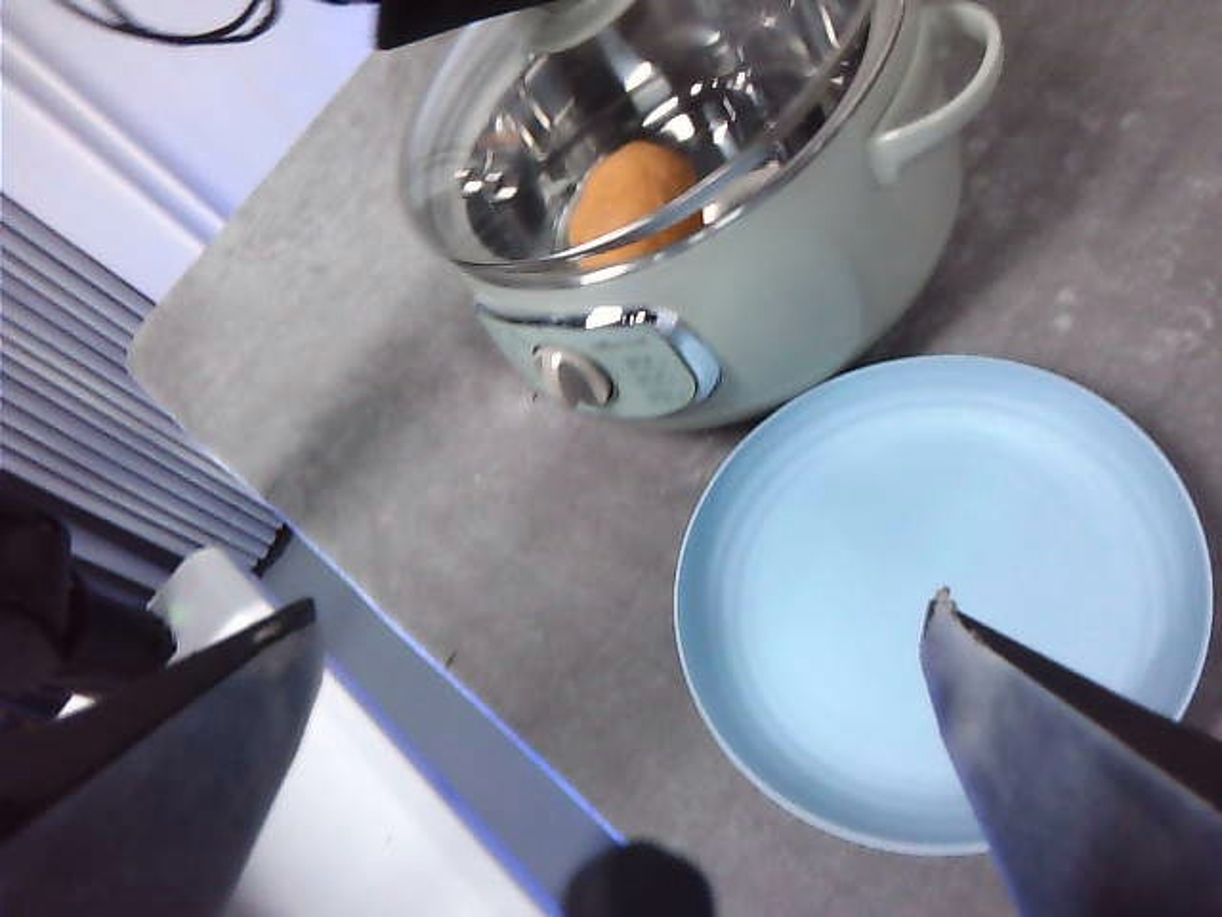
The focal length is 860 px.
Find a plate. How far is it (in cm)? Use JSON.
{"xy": [978, 476], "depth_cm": 36.5}
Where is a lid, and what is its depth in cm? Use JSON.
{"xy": [583, 128], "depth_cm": 47.9}
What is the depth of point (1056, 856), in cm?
10.0
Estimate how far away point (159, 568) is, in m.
1.585
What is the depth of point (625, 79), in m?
0.474
